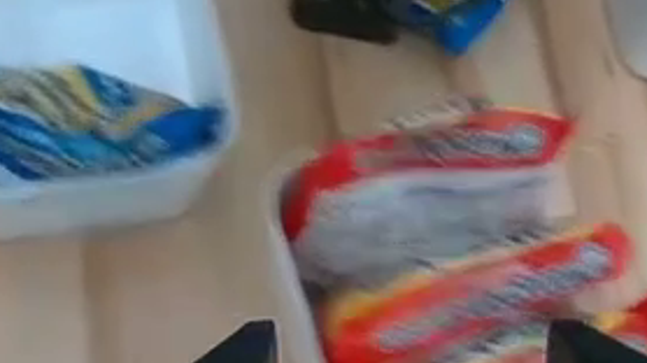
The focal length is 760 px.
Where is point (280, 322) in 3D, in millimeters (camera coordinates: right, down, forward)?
(-21, 71, 376)

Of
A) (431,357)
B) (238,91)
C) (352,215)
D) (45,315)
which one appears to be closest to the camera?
(431,357)

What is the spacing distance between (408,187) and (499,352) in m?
0.086

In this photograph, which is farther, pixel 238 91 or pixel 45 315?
pixel 238 91

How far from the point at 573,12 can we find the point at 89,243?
33.5cm

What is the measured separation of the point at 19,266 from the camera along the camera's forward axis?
1.186 feet

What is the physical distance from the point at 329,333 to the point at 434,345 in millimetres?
40

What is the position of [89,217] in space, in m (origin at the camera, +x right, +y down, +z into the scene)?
(-0.107, 0.017, 0.348)

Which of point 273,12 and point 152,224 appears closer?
point 152,224

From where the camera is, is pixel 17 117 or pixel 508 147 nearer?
pixel 17 117

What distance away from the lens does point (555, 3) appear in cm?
49.4

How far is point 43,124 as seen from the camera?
288 millimetres

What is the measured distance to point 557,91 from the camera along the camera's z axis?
46.7 centimetres

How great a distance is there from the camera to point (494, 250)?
29.9 cm

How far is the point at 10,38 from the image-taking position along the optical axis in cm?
40.6

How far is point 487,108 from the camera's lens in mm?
330

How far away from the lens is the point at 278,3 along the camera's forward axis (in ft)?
1.472

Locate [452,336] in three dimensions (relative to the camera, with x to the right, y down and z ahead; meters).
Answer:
(0.050, 0.059, 0.285)

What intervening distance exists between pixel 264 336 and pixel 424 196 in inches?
9.61

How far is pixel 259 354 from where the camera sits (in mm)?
91

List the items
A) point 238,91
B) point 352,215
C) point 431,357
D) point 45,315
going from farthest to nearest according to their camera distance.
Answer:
point 238,91, point 45,315, point 352,215, point 431,357

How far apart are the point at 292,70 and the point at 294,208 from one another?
5.60 inches

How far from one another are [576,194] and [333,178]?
20.3 centimetres
